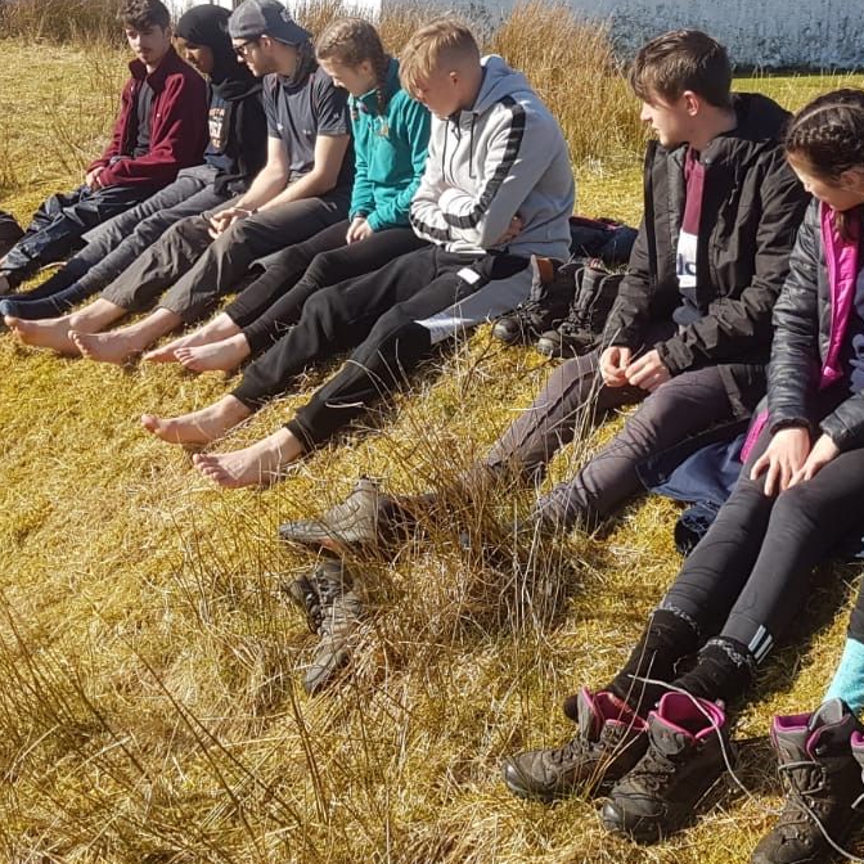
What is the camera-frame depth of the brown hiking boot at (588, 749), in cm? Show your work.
Edge pixels: (619, 697), (521, 797)
Actual span parallel to the image plane ≈ 30.3 cm
Apparent span = √((619 - 521)² + (797 - 697)²) = 140 px
Focal length ≈ 1350 px
Depth = focal length · actual span / apparent span = 1350 · 30.3 / 140 = 292.2 cm
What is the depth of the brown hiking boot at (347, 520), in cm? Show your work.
Edge pixels: (282, 540), (378, 483)
Actual span parallel to the image plane ≈ 31.2 cm
Apparent span = √((378 - 282)² + (540 - 483)²) = 112 px
Depth = focal length · actual span / apparent span = 1350 · 31.2 / 112 = 376.1 cm
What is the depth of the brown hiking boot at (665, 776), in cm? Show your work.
Edge pixels: (710, 701), (636, 841)
Actual span parallel to the image plane ≈ 32.5 cm
Apparent span = √((710 - 636)² + (841 - 701)²) = 158 px
Depth = focal length · actual span / apparent span = 1350 · 32.5 / 158 = 277.7 cm
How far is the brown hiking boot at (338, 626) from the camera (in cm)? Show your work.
Edge pixels: (327, 558), (328, 687)
Actual span parallel to the image plane ≈ 34.4 cm
Apparent span = √((328 - 327)² + (687 - 558)²) = 129 px
Depth = focal length · actual span / apparent span = 1350 · 34.4 / 129 = 360.0 cm
